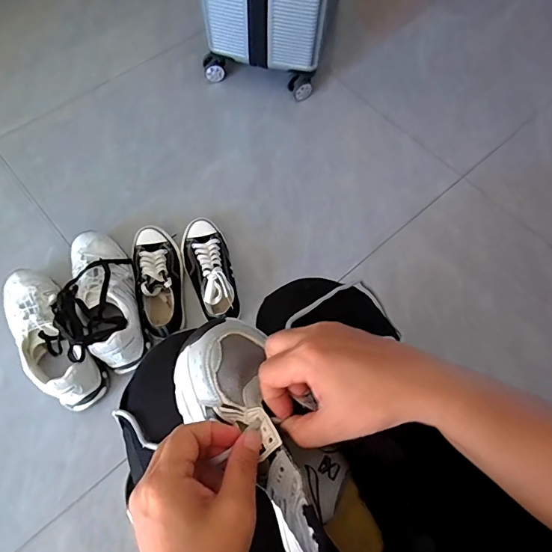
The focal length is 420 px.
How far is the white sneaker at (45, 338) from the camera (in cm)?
74.0
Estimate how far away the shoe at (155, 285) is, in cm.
82.1
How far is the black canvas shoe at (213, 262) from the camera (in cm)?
83.3
